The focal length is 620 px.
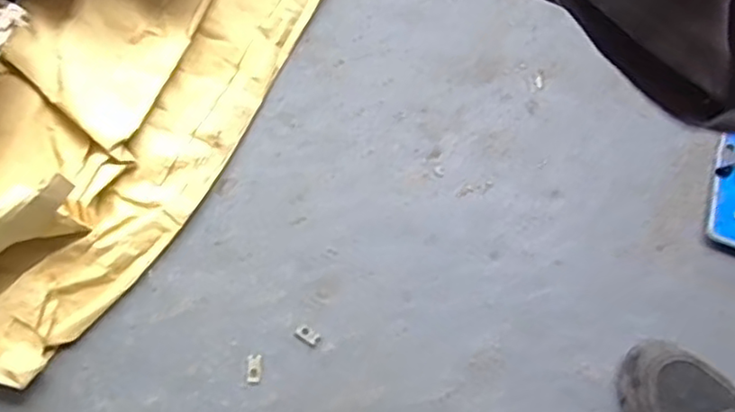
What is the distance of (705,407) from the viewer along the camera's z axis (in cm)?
53.2

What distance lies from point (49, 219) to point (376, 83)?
35.1 centimetres

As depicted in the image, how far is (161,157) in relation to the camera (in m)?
0.628

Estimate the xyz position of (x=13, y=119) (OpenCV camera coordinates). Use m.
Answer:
(-0.351, -0.086, 0.616)

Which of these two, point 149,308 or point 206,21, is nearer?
point 149,308

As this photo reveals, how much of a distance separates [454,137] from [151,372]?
380 mm

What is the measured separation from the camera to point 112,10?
66.7 cm

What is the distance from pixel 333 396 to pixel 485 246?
0.680ft

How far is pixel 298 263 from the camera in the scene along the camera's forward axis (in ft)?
1.994

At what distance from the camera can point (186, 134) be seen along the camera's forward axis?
64.3 centimetres

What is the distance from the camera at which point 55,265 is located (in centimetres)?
57.5

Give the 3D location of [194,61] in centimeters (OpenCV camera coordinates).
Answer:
(-18.9, -15.7, 67.6)

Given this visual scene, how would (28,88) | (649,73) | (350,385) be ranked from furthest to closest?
(28,88), (350,385), (649,73)

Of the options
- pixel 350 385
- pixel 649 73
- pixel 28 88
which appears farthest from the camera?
pixel 28 88

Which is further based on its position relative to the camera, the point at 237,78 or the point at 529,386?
the point at 237,78

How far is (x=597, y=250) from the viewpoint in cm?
62.8

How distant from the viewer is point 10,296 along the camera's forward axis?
0.556 m

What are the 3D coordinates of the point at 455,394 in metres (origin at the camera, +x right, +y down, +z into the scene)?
(0.080, 0.172, 0.566)

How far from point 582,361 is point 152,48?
0.538 m

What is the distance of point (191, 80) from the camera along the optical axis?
0.669m

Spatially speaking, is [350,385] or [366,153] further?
[366,153]

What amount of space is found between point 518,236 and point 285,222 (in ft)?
0.772

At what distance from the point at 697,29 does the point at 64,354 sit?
1.860 ft
